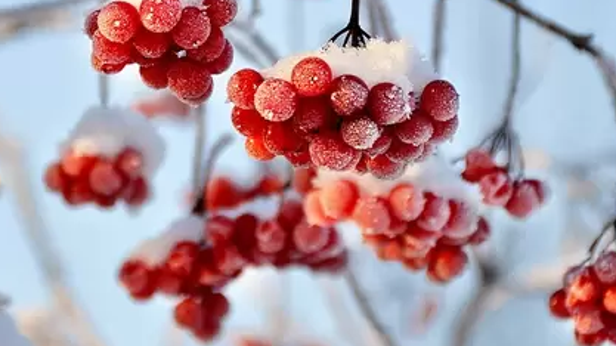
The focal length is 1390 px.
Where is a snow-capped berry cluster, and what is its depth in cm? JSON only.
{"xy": [344, 110], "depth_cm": 29.0}
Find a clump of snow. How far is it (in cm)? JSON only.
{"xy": [368, 64], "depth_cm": 29.7}
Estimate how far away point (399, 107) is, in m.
0.290
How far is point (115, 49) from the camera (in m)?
0.300
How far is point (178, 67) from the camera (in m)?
0.305
